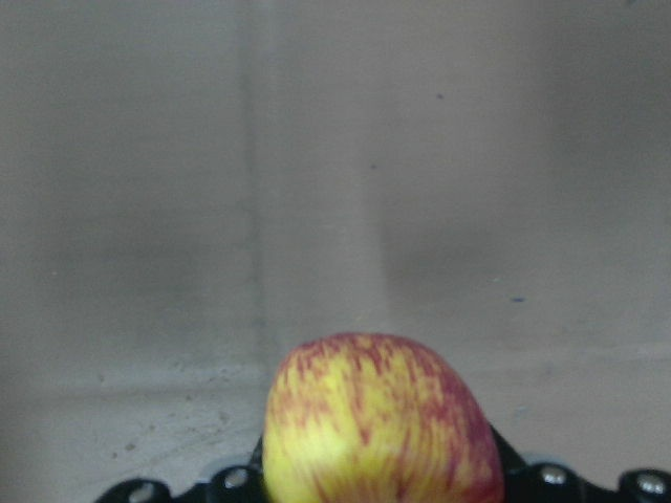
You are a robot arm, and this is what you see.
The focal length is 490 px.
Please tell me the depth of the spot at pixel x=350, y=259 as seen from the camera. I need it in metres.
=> The spot at pixel x=350, y=259 sits about 0.266 metres away.
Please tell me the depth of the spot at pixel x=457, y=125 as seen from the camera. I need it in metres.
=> The spot at pixel x=457, y=125 sits about 0.261 metres away.
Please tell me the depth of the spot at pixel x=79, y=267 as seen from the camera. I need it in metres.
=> The spot at pixel x=79, y=267 sits about 0.266 metres away.
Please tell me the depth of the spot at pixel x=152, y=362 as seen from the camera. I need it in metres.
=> The spot at pixel x=152, y=362 sits about 0.269 metres away.
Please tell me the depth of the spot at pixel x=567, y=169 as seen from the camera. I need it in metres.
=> The spot at pixel x=567, y=169 sits about 0.263 metres away.
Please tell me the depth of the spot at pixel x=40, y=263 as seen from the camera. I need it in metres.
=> The spot at pixel x=40, y=263 sits about 0.266 metres away.
